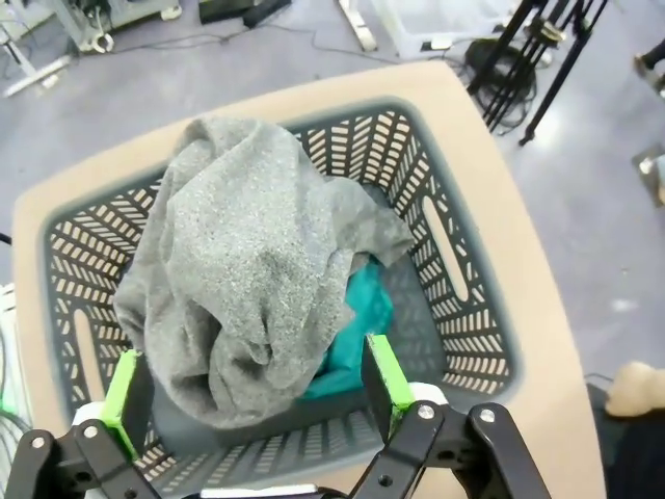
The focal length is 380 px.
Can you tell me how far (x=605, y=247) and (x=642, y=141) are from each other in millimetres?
611

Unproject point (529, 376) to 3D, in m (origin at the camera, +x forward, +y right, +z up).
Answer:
(0.324, 0.191, -0.119)

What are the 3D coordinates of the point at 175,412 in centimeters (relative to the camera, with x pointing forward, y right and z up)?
(33.6, -16.1, -15.8)

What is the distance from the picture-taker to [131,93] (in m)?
1.31

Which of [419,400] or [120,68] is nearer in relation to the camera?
[419,400]

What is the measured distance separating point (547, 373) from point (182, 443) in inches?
14.60

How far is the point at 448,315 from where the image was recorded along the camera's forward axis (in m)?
0.32

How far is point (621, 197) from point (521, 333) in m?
1.28

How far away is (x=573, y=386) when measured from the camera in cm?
31.2

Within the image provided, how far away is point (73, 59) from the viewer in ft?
4.83

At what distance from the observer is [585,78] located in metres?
1.32

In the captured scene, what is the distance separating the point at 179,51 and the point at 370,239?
1.52 meters

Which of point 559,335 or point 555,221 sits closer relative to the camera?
point 559,335

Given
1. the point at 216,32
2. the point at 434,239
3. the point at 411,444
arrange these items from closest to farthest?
the point at 411,444, the point at 434,239, the point at 216,32

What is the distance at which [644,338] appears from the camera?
972mm

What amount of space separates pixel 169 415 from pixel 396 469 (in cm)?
33.7

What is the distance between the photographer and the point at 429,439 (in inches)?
3.21

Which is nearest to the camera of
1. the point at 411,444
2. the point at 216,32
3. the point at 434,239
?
the point at 411,444

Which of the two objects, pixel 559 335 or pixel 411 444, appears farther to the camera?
pixel 559 335

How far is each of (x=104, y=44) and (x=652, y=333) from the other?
2.70 meters

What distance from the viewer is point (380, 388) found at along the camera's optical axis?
0.11 metres

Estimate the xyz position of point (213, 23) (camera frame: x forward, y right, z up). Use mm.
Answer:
(1405, -541, 1039)

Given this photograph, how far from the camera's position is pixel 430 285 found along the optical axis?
1.129 ft
